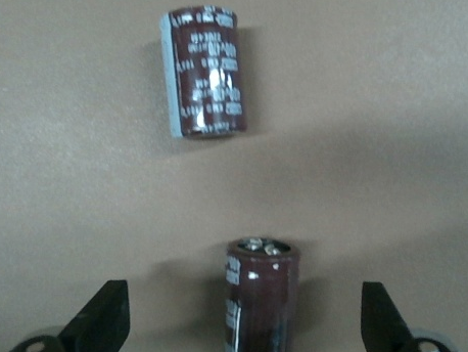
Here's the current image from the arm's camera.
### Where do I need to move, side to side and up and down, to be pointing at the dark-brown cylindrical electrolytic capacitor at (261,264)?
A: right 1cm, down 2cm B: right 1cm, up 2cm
B

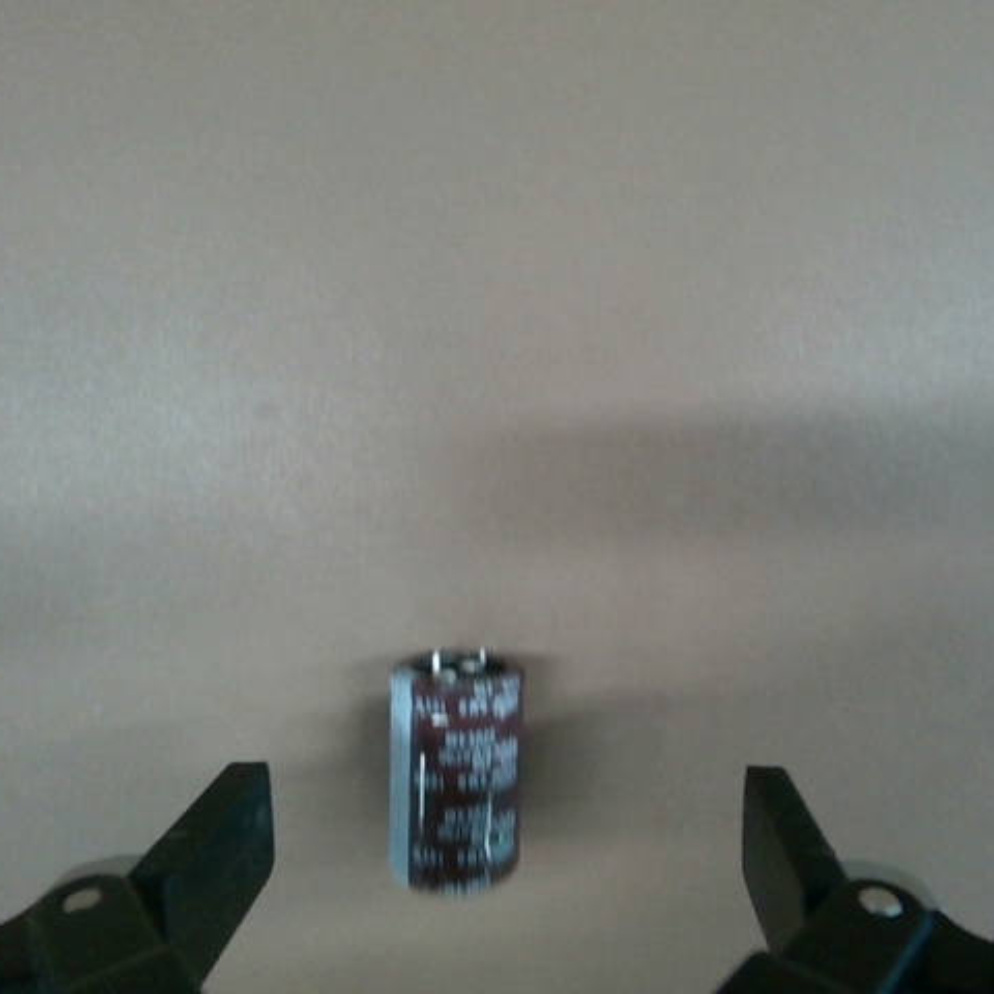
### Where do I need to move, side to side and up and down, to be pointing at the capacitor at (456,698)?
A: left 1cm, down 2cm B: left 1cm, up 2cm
B

